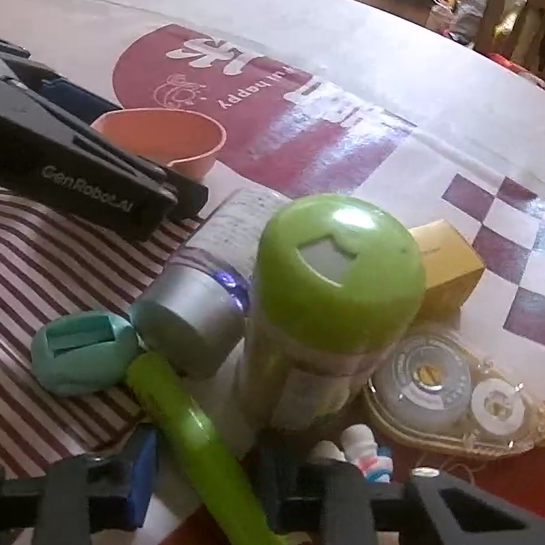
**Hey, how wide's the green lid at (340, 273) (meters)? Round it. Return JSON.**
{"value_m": 0.04}

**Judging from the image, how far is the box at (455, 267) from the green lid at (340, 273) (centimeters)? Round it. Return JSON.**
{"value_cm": 10}

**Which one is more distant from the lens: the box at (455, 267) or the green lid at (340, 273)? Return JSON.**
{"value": "box"}

